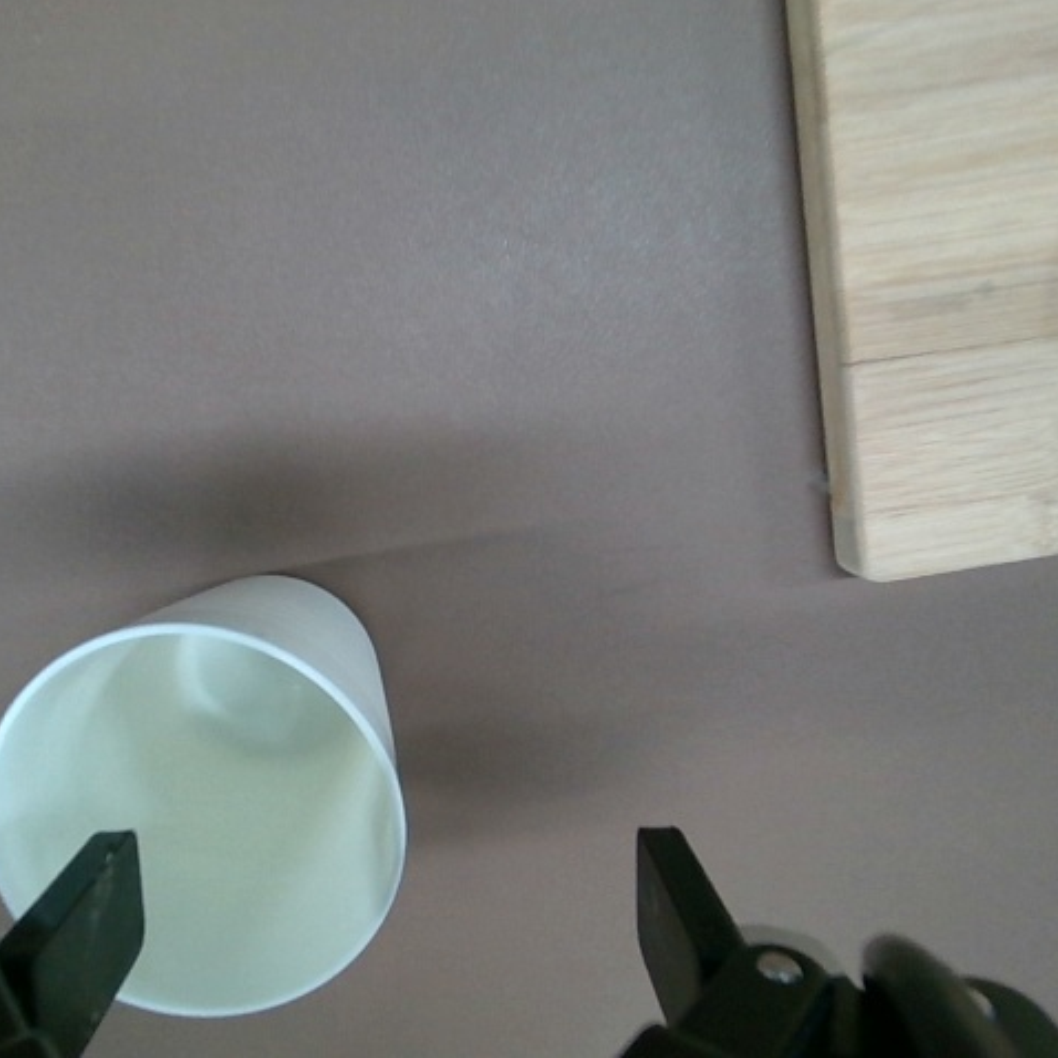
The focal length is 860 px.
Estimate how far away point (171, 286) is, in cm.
20.9
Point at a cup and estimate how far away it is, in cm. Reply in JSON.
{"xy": [220, 727], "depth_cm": 22.4}
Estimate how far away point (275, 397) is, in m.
0.21
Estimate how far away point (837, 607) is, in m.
0.23
